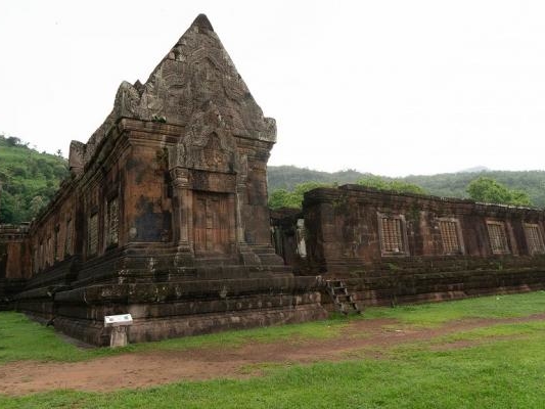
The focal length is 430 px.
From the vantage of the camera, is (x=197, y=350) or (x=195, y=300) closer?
(x=197, y=350)

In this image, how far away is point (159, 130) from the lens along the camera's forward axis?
32.6 feet

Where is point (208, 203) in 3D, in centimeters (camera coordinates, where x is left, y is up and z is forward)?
(153, 1, 1015)

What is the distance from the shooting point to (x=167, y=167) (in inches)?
392

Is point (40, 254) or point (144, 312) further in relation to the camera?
point (40, 254)

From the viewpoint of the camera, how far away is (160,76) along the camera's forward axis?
1043cm

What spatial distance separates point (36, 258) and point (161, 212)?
16.9 meters

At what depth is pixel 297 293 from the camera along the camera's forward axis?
32.2 ft

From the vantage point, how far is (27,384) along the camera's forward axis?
5.11 meters

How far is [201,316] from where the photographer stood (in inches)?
328

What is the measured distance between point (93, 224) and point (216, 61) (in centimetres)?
585

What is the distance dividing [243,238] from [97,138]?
5331mm

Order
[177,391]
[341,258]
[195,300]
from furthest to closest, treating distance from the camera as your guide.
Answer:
[341,258], [195,300], [177,391]

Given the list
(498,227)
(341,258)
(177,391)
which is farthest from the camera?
(498,227)

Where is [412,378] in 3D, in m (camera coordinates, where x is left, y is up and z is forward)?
(-1.46, -1.82, 4.51)

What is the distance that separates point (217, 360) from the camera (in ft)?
19.5

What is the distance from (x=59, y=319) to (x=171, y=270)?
409 cm

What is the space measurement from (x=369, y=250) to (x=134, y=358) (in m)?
10.7

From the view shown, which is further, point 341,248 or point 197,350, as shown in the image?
point 341,248

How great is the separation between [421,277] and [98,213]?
10800 mm

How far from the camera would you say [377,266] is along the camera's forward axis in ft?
50.2

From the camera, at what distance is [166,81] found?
10.5 meters

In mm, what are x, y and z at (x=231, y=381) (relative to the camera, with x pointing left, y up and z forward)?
(449, -1943, 4690)
